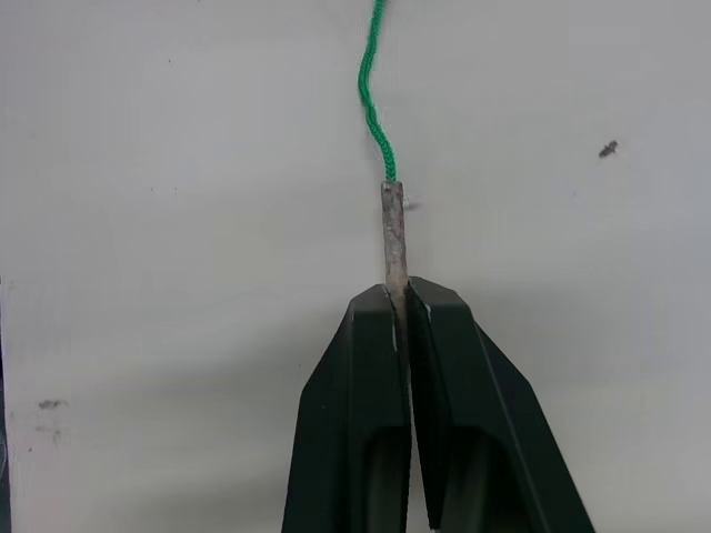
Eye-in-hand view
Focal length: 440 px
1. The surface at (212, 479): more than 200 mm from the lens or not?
No
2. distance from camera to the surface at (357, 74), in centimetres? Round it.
12 cm
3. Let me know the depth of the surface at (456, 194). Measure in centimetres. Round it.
11 cm
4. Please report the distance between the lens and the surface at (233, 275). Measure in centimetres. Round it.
11 cm
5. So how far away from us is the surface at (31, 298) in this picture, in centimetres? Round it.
10 cm
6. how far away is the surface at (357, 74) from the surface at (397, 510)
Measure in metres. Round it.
0.10 m
